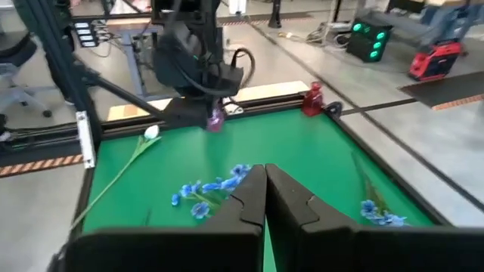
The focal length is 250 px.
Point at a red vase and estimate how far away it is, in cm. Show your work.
Location: (313, 104)
Endpoints: (311, 116), (316, 82)
Span in the image = √((316 − 311)² + (116 − 82)²) = 34 px
Real span ≈ 11.5 cm
Distance from the camera = focal length × real span / span in the image = 250 × 11.5 / 34 = 84.6 cm
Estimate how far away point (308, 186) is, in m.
0.602
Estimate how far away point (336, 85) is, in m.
2.798
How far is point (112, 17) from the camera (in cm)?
173.4
